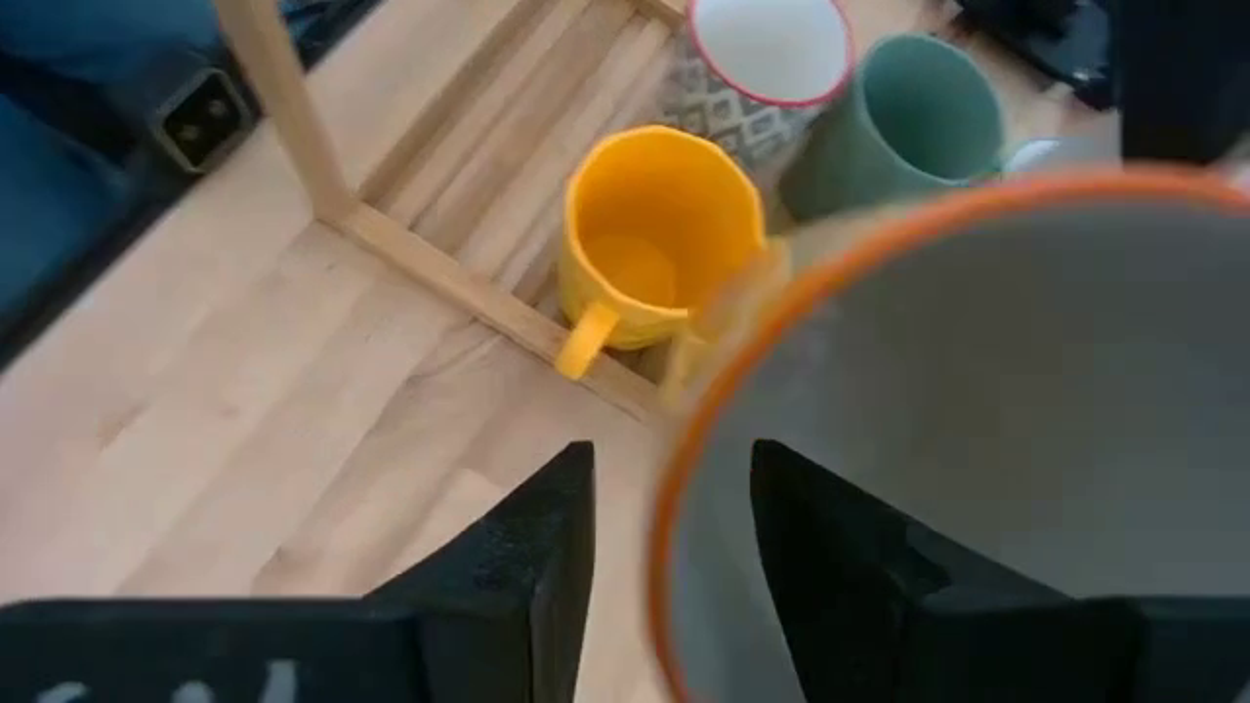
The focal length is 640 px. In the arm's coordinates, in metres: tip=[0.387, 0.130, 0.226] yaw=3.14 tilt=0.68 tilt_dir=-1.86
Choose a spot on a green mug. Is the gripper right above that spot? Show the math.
Green mug: at (909, 118)
Spot straight below the gripper: (539, 515)
Offset right in the image ~ 0.201 m
Offset up in the image ~ 0.225 m
Image right, in the arm's axes = (cos(yaw), sin(yaw)) = (cos(3.14), sin(3.14)) = (-1.000, 0.002)
Image up, in the arm's axes = (-sin(yaw), cos(yaw)) = (-0.002, -1.000)
Move = offset right * image right + offset up * image up = 0.201 * (-1.000, 0.002) + 0.225 * (-0.002, -1.000) = (-0.201, -0.225) m
Goal = tip + move = (0.387, 0.130) + (-0.201, -0.225) = (0.186, -0.095) m
Length of the move = sqrt((-0.201)**2 + (-0.225)**2) = 0.302 m
Lined up (within 0.02 m)? 0.302 >= 0.02, so no
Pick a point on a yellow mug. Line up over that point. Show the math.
Yellow mug: at (655, 247)
Spot straight below the gripper: (539, 515)
Offset right in the image ~ 0.058 m
Offset up in the image ~ 0.146 m
Image right, in the arm's axes = (cos(yaw), sin(yaw)) = (cos(3.14), sin(3.14)) = (-1.000, 0.002)
Image up, in the arm's axes = (-sin(yaw), cos(yaw)) = (-0.002, -1.000)
Move = offset right * image right + offset up * image up = 0.058 * (-1.000, 0.002) + 0.146 * (-0.002, -1.000) = (-0.058, -0.146) m
Goal = tip + move = (0.387, 0.130) + (-0.058, -0.146) = (0.329, -0.016) m
Length of the move = sqrt((-0.058)**2 + (-0.146)**2) = 0.157 m
Lined up already (within 0.02 m)? 0.157 >= 0.02, so no
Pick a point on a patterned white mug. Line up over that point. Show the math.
Patterned white mug: at (770, 40)
Spot straight below the gripper: (539, 515)
Offset right in the image ~ 0.089 m
Offset up in the image ~ 0.214 m
Image right, in the arm's axes = (cos(yaw), sin(yaw)) = (cos(3.14), sin(3.14)) = (-1.000, 0.002)
Image up, in the arm's axes = (-sin(yaw), cos(yaw)) = (-0.002, -1.000)
Move = offset right * image right + offset up * image up = 0.089 * (-1.000, 0.002) + 0.214 * (-0.002, -1.000) = (-0.089, -0.214) m
Goal = tip + move = (0.387, 0.130) + (-0.089, -0.214) = (0.298, -0.084) m
Length of the move = sqrt((-0.089)**2 + (-0.214)**2) = 0.232 m
Lined up already (within 0.02 m)? 0.232 >= 0.02, so no
